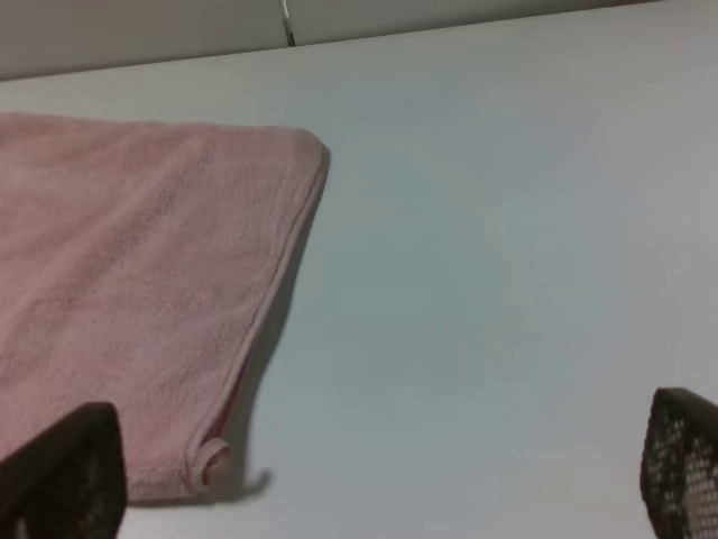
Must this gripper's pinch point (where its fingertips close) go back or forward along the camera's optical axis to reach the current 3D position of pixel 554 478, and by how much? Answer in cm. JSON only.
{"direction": "forward", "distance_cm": 23.3}

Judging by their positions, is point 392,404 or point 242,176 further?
point 242,176

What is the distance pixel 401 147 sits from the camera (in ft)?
1.746

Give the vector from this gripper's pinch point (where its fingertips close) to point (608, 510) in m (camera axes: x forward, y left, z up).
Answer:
(0.219, -0.120, -0.087)

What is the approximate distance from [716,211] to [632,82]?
147 millimetres

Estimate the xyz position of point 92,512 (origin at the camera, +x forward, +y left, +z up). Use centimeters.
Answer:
(10.6, 4.1, -3.7)

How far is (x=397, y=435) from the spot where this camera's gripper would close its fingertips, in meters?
0.267

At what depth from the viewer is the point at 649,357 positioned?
389 millimetres

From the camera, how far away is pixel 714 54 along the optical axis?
1.811ft

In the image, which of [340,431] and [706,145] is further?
[706,145]

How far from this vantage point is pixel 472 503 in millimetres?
350

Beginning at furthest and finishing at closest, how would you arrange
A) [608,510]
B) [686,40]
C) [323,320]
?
[686,40] → [323,320] → [608,510]

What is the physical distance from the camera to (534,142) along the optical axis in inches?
20.30

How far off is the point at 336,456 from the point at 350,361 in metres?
0.061

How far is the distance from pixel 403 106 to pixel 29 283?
31.5cm

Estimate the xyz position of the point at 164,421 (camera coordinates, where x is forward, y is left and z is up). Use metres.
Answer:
(0.383, 0.108, -0.083)

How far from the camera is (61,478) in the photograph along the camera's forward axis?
0.315ft

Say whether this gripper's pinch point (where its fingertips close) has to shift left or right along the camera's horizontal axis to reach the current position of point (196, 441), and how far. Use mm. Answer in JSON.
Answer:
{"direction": "left", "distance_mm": 89}

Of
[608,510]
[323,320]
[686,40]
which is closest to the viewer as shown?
[608,510]

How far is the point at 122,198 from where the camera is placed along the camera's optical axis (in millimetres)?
505

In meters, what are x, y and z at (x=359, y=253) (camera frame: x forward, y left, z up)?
(0.469, -0.002, 0.014)

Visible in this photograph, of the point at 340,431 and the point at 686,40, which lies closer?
the point at 340,431

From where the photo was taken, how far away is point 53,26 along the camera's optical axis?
0.619m

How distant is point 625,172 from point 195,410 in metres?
0.333

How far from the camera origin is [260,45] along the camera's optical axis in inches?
25.19

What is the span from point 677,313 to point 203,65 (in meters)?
0.463

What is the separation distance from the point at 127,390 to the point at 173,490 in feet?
0.238
